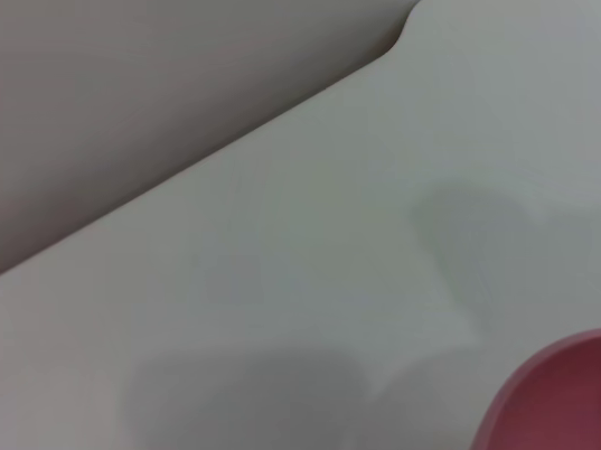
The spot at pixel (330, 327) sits 32.8cm from the camera.
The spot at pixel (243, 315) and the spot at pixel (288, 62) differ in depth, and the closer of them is the spot at pixel (243, 315).
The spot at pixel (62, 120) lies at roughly 33.4cm from the camera.
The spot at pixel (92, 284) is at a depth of 34.4cm.
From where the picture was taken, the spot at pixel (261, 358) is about 32.0cm away.
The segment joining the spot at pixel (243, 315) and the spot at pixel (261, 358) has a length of 2.5cm.
